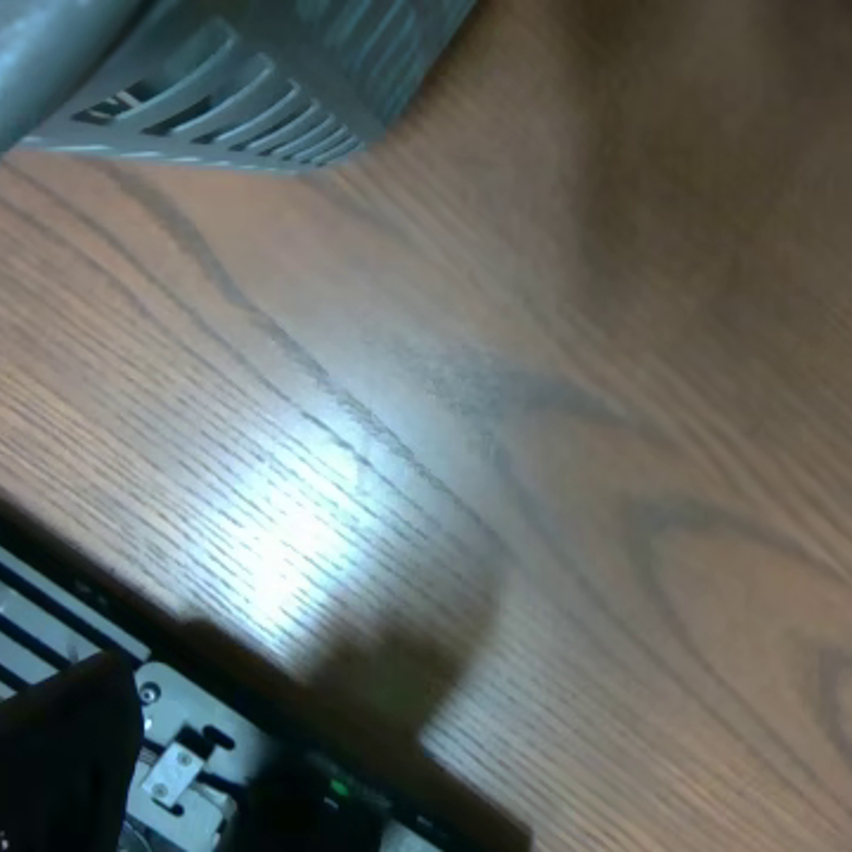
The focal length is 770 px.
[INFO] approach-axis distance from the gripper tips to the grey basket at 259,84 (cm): 8.8
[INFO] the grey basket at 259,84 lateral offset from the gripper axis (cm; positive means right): -4.6
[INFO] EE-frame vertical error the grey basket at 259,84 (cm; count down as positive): -6.7
